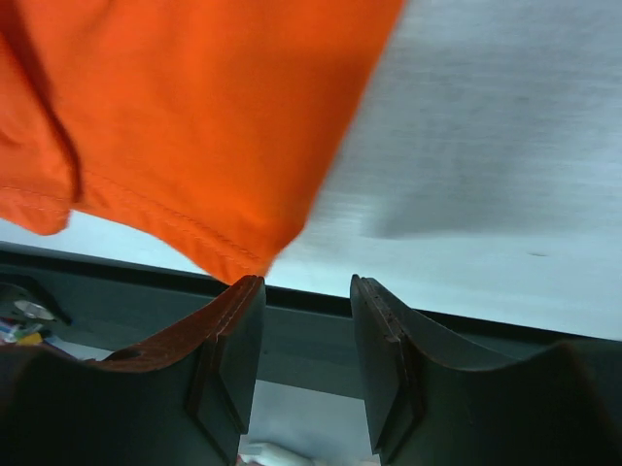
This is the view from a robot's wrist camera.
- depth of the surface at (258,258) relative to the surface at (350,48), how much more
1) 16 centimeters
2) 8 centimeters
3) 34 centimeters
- 2
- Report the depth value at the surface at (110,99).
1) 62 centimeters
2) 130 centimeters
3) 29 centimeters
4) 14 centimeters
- 4
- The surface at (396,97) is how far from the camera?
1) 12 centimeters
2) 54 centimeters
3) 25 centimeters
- 1
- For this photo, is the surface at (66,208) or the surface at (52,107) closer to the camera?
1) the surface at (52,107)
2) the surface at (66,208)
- 1
